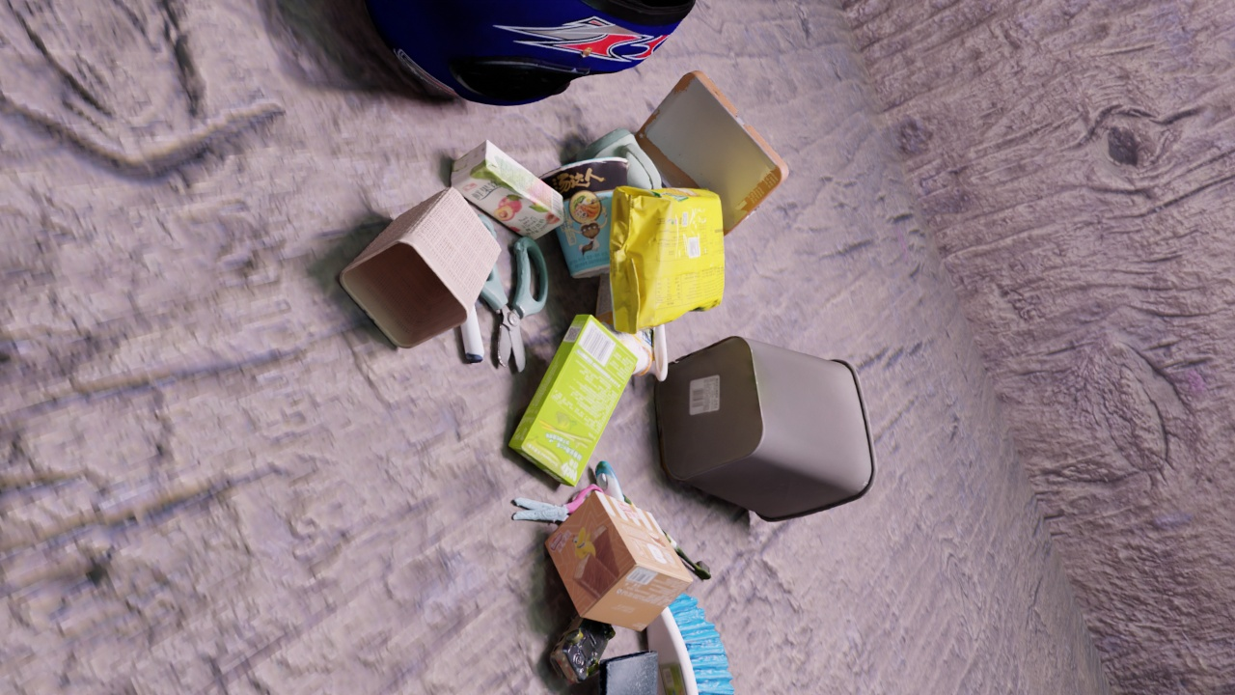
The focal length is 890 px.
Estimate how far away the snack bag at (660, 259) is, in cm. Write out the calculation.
Edges: (633, 186), (633, 333)
Actual size ~ 17.0 cm
Size in pixels = 333 - 186 = 147 px
Distance = focal length * actual size / size in pixels = 890 * 17.0 / 147 = 102.9 cm
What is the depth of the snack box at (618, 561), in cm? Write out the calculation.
Edges: (569, 516), (660, 613)
Actual size ~ 12.9 cm
Size in pixels = sqrt((660 - 569)**2 + (613 - 516)**2) = 133 px
Distance = focal length * actual size / size in pixels = 890 * 12.9 / 133 = 86.3 cm
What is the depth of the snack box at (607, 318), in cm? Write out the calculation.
Edges: (599, 284), (650, 352)
Actual size ~ 10.5 cm
Size in pixels = sqrt((650 - 599)**2 + (352 - 284)**2) = 85 px
Distance = focal length * actual size / size in pixels = 890 * 10.5 / 85 = 109.9 cm
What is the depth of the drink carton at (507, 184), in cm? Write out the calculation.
Edges: (459, 156), (555, 228)
Actual size ~ 12.8 cm
Size in pixels = sqrt((555 - 459)**2 + (228 - 156)**2) = 120 px
Distance = focal length * actual size / size in pixels = 890 * 12.8 / 120 = 94.9 cm
